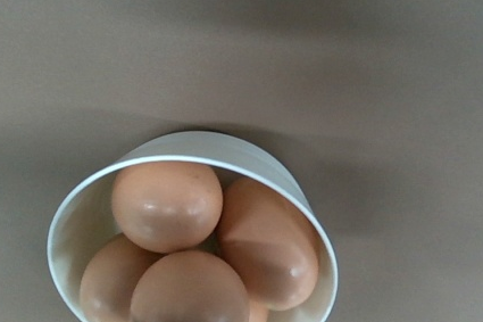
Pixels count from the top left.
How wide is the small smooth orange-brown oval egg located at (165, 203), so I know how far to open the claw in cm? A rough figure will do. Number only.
4
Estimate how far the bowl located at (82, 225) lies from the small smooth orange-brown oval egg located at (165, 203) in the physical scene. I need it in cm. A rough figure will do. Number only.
6
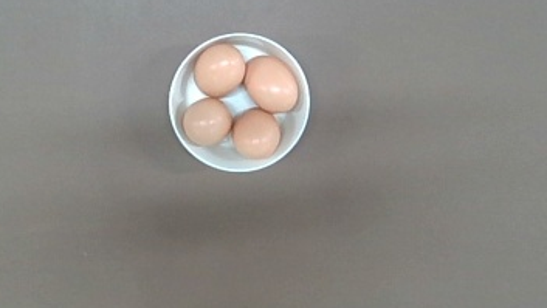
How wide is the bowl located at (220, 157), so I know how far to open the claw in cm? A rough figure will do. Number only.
12
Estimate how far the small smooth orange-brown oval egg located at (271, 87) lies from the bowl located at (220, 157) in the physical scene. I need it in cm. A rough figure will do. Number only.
8
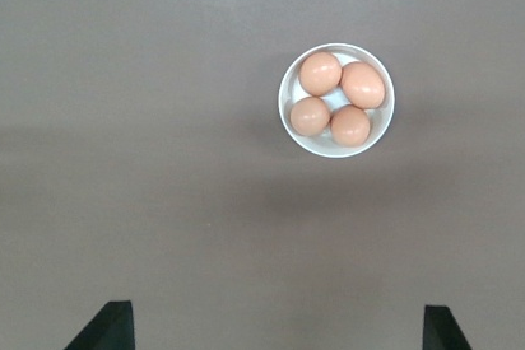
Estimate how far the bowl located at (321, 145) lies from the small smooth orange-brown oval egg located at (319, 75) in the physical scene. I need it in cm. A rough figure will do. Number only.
8
